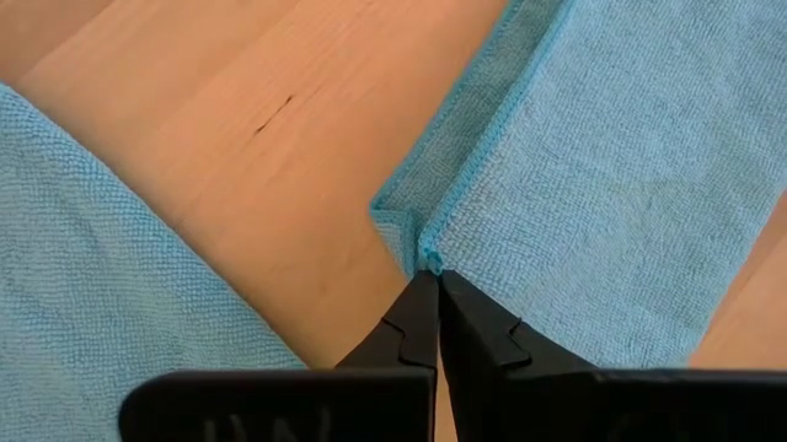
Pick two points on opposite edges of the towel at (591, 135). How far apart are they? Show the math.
Real size ≈ 15.5 cm
Edges: (469, 68), (759, 229)
Size in the image = √((759 - 469)² + (229 - 68)²) = 332 px
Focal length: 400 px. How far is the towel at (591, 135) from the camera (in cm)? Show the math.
Distance = focal length × real size / size in the image = 400 × 15.5 / 332 = 18.7 cm
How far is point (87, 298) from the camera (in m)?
0.142
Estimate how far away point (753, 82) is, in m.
0.182
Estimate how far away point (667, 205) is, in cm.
17.8
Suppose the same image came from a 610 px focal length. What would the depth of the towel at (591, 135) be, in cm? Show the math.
Distance = focal length × real size / size in the image = 610 × 15.5 / 332 = 28.5 cm
